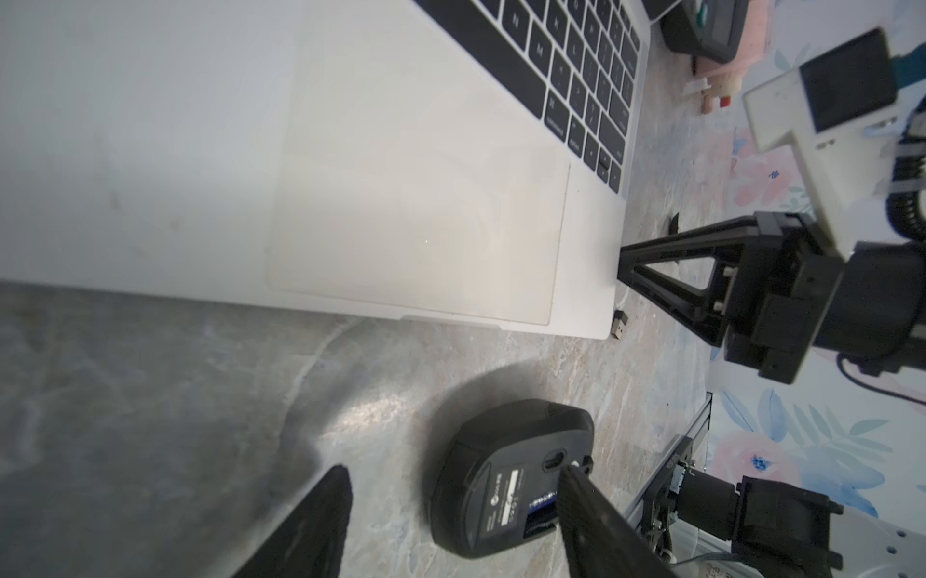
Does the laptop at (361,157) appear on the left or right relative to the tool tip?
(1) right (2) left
(2) left
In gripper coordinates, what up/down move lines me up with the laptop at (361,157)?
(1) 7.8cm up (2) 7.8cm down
(1) 7.8cm up
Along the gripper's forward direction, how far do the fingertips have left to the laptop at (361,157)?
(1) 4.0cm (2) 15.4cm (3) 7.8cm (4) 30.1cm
(1) 4.0cm
